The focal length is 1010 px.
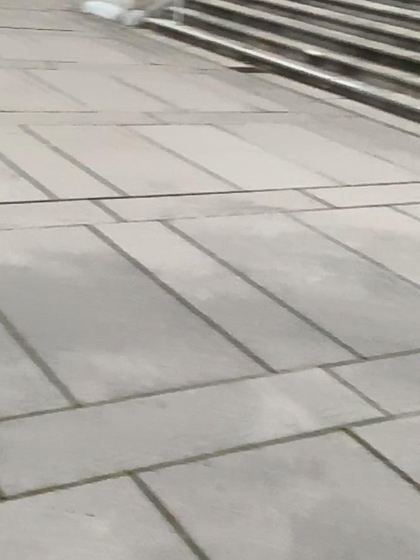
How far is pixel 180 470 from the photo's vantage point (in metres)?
2.84

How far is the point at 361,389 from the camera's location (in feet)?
11.3

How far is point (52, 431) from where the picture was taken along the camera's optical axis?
9.73 feet

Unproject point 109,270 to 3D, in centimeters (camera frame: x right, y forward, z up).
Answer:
(-42, 426, 4)

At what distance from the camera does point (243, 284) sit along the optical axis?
168 inches

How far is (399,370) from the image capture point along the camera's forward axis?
362 centimetres

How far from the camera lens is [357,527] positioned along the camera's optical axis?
2.66 m

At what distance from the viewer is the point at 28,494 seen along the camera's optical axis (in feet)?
8.72

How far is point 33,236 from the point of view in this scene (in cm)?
453

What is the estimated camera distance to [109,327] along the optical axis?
3.71 metres
